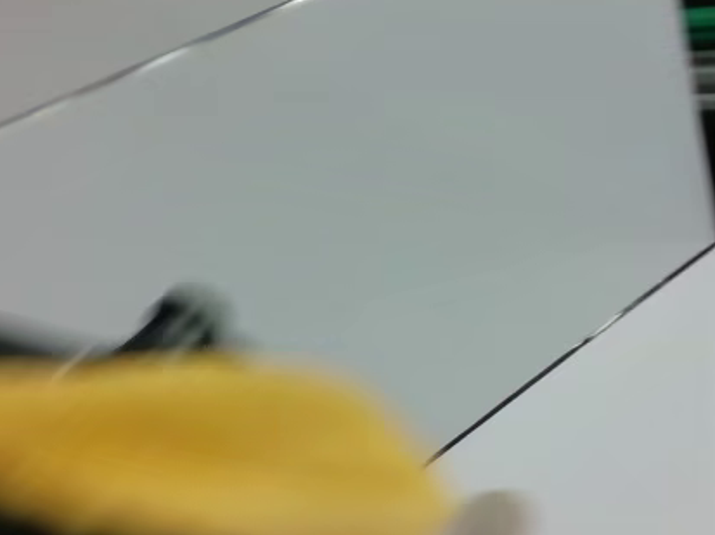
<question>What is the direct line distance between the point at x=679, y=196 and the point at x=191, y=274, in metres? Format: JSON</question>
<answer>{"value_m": 0.536}</answer>
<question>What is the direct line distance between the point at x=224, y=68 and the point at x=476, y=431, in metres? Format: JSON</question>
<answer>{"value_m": 0.412}</answer>
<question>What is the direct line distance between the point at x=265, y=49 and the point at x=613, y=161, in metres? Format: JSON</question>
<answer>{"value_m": 0.384}</answer>
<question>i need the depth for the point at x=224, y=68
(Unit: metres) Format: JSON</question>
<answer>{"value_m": 0.756}</answer>
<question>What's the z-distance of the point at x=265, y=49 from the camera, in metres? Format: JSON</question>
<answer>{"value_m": 0.771}</answer>
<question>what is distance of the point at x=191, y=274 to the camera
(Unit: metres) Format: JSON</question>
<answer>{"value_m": 0.775}</answer>
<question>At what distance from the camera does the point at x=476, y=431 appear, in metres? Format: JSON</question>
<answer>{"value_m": 0.961}</answer>
